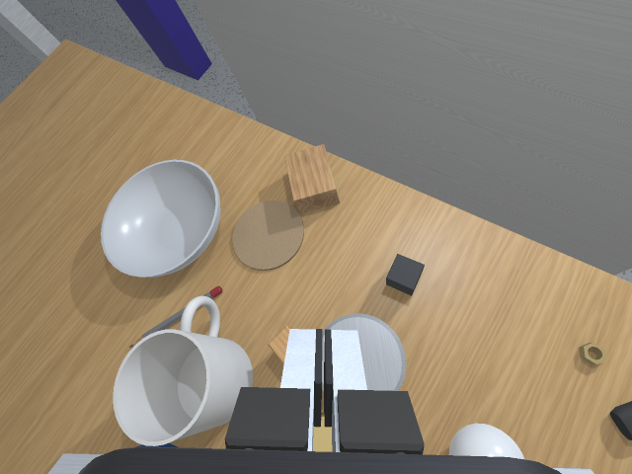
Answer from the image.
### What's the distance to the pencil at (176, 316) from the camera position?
roughly 15.1 inches

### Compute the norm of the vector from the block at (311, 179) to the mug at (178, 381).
roughly 10.5 inches

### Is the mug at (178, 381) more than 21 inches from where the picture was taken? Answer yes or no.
no

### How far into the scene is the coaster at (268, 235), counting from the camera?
roughly 15.9 inches

